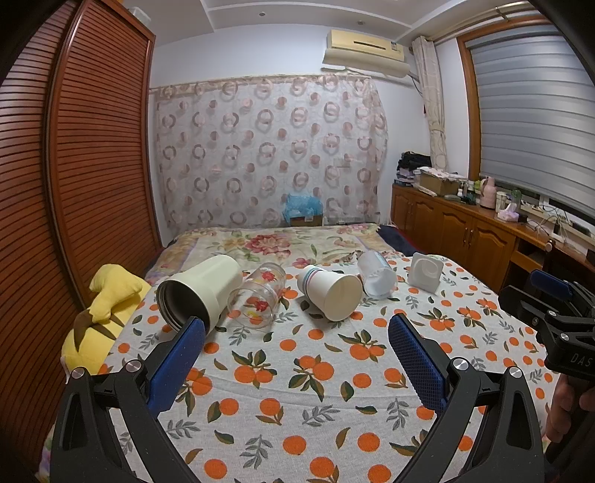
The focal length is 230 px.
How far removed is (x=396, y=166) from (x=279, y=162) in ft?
4.132

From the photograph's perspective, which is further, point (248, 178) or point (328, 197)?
point (328, 197)

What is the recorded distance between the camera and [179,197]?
2037 millimetres

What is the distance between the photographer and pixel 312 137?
199.8 centimetres

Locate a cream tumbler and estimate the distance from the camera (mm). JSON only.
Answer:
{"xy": [201, 290], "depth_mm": 262}

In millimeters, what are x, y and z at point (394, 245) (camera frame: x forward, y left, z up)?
(1287, -582, 42)

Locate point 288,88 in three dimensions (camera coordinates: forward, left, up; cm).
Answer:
(177.1, 8.8, 156.0)

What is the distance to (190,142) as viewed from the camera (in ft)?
6.048

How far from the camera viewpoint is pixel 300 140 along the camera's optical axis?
2000 millimetres

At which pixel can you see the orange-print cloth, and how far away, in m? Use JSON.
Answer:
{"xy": [298, 372], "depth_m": 0.238}

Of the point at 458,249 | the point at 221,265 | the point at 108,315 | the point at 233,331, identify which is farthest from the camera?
the point at 458,249

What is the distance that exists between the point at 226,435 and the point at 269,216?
2.169 metres

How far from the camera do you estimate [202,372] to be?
229mm

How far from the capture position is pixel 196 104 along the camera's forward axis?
5.589 feet

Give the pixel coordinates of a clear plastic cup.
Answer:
(376, 275)

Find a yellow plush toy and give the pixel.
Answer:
[104,316]

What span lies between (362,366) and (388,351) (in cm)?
4.4

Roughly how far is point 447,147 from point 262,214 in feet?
6.653

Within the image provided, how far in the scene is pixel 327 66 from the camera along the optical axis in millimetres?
1699

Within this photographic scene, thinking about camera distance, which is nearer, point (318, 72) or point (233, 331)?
point (233, 331)

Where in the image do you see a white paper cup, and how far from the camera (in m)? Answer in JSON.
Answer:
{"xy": [331, 292], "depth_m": 0.296}

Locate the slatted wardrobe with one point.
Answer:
[74,186]

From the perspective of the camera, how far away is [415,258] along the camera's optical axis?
0.390 m
